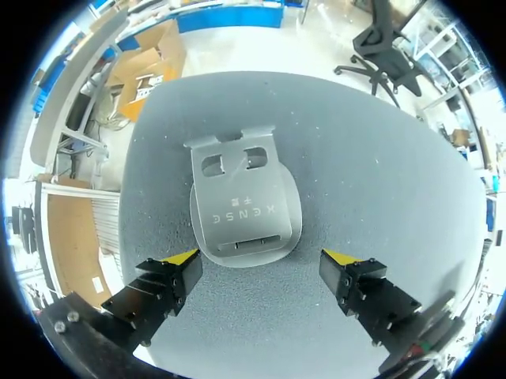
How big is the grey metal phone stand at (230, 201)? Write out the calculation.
Real size ≈ 8.7 cm
Opposite edges: (189, 211), (296, 187)
Apparent size = √((296 - 189)² + (211 - 187)²) = 110 px
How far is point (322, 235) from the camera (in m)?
0.13
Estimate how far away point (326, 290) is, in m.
0.12
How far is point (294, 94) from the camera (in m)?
0.14
